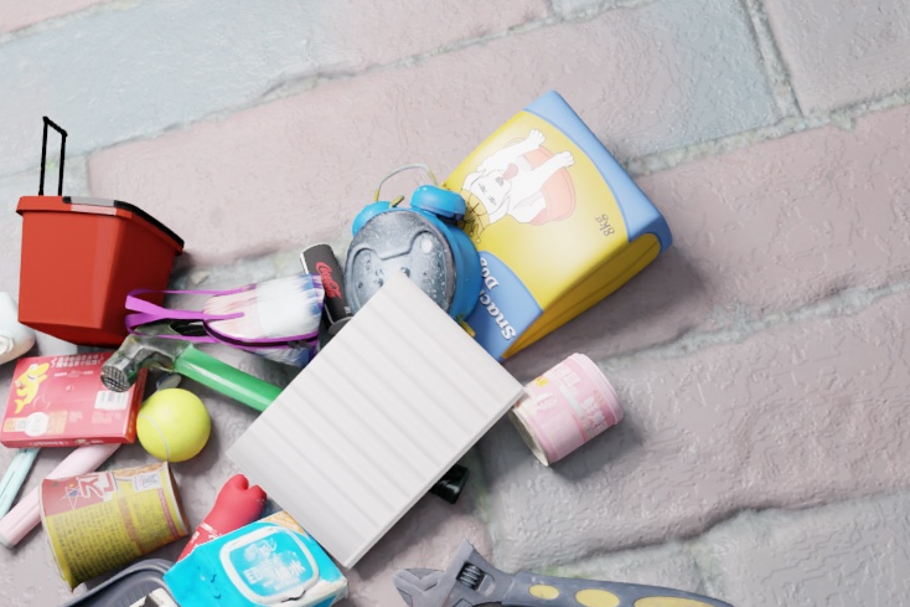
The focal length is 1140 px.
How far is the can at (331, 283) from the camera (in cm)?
103.7
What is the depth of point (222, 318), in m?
0.953
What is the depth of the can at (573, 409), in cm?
94.4
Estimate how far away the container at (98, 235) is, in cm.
104.0
